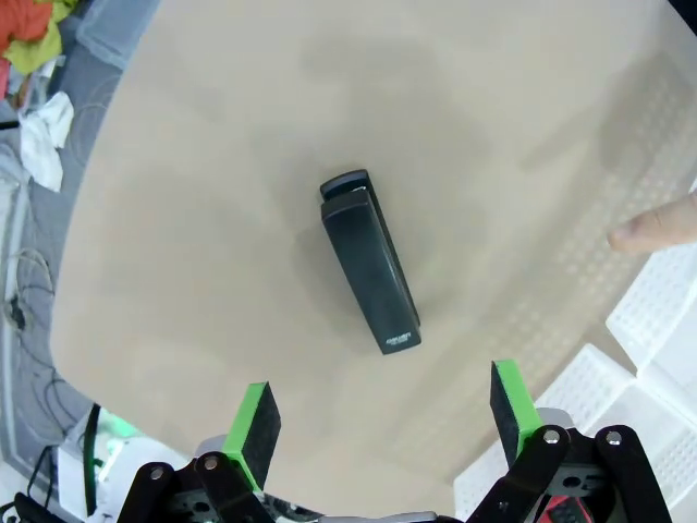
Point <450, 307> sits eleven inches from the camera.
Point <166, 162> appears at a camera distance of ten inches.
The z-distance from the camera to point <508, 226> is ten inches.
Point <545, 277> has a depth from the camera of eleven inches.
